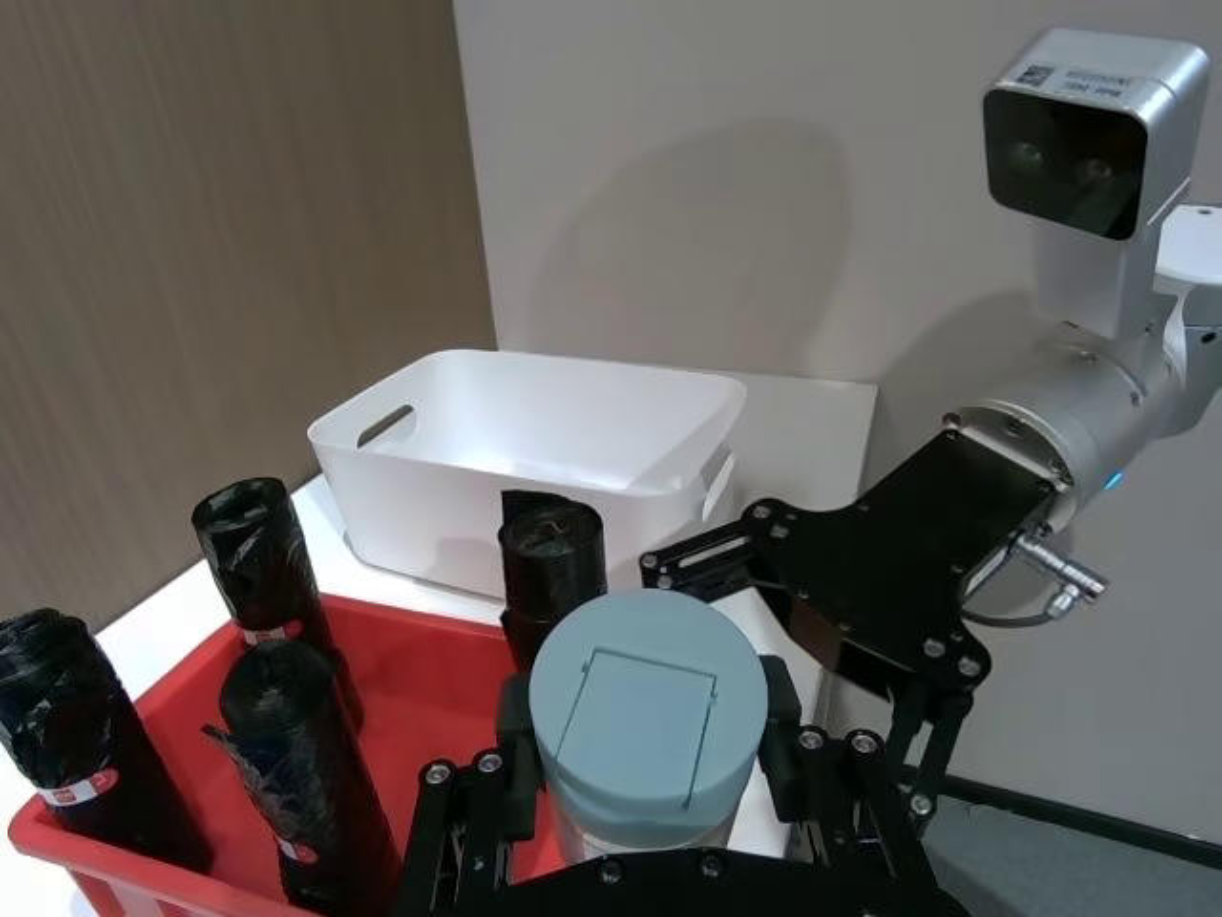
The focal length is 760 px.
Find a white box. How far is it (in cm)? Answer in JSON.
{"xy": [556, 449], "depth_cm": 69.9}
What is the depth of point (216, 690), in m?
0.411
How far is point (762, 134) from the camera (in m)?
0.771
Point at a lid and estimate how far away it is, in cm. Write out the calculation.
Position in the image: (648, 726)
Opposite edges: (532, 729), (766, 710)
Size in pixels = √((766 − 532)² + (729 − 710)²) = 235 px
Real size ≈ 4.9 cm
Depth = focal length × real size / size in pixels = 760 × 4.9 / 235 = 15.8 cm
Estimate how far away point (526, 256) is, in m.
0.935
